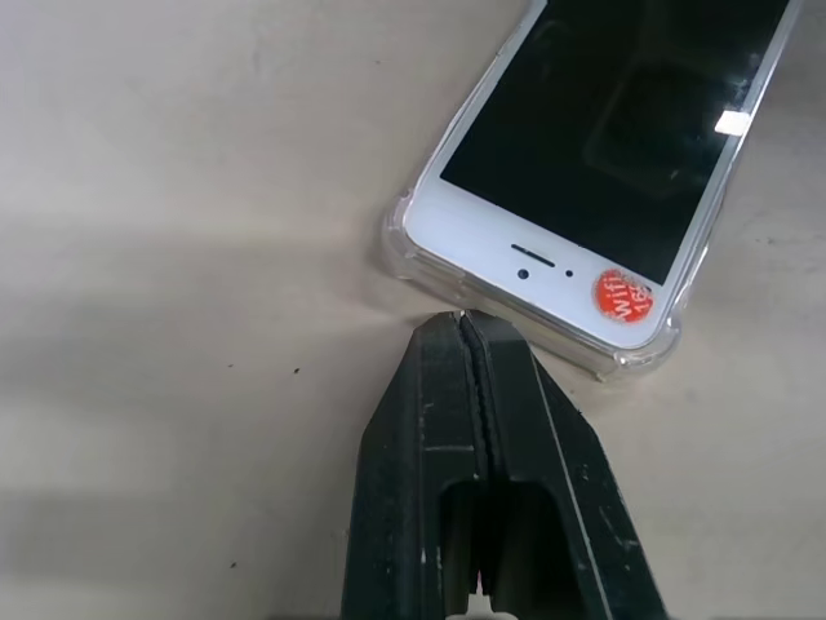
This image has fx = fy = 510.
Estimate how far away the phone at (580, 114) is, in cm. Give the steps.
Actual size ≈ 5.8 cm
Edges: (489, 70), (724, 183)
Apparent size = √((724 − 489)² + (183 − 70)²) = 261 px
Distance from the camera = focal length × actual size / apparent size = 510 × 5.8 / 261 = 11.3 cm
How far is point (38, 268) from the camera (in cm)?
10.4
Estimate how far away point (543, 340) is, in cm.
10.3
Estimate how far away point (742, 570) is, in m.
0.090
